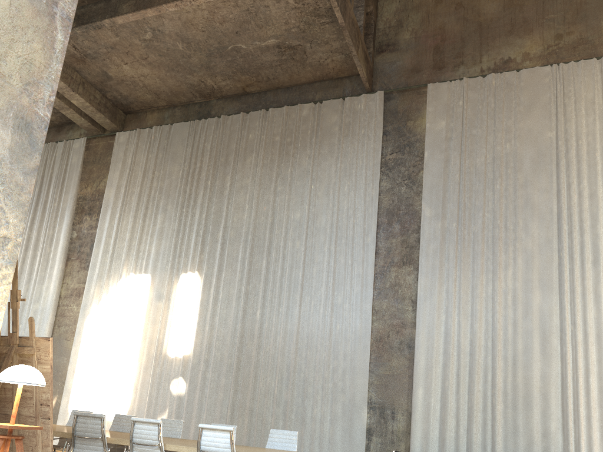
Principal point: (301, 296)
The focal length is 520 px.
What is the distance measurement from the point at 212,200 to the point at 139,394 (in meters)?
4.98

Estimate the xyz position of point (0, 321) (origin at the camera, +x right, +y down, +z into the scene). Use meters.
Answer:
(-1.86, 0.16, 3.20)

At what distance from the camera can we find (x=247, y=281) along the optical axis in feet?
38.6

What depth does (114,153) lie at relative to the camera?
1447cm

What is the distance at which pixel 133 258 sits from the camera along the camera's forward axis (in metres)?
13.2

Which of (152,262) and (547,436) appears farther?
(152,262)

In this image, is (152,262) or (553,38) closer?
(553,38)

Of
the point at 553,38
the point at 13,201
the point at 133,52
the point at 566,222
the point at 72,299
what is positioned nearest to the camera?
the point at 13,201

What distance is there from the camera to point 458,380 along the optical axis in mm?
9588

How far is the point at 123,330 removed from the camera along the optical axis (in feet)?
41.8

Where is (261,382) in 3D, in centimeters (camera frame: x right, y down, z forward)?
(-85, 184, 1100)

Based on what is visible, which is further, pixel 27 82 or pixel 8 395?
pixel 8 395

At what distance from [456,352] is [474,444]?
1.68 meters

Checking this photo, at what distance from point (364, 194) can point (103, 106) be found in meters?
7.94

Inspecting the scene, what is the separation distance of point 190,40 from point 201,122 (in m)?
2.21

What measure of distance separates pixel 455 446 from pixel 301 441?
9.75ft

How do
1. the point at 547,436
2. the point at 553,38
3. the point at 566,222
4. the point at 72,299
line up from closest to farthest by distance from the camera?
the point at 547,436
the point at 566,222
the point at 553,38
the point at 72,299

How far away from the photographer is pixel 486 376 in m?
9.47

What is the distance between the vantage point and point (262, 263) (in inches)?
465

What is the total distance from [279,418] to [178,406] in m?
2.48

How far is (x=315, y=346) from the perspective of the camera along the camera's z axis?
10.8 metres

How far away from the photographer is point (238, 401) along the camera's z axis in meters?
11.2

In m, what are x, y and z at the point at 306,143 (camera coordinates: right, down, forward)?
(0.12, -3.60, 12.23)
